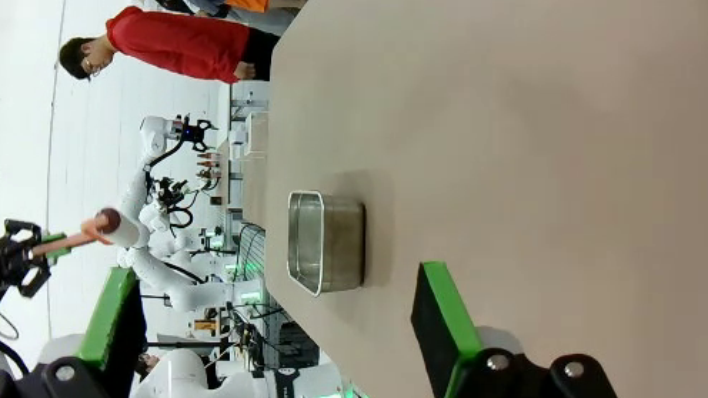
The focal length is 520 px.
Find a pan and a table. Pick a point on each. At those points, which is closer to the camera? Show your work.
Pan: pixel (324, 244), depth ≈ 57.3 cm
Table: pixel (516, 76), depth ≈ 33.7 cm
Compare the depths: 33.7 < 57.3
Closer: table
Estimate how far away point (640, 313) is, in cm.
21.2
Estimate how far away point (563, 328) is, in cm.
26.9
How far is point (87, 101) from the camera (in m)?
4.528
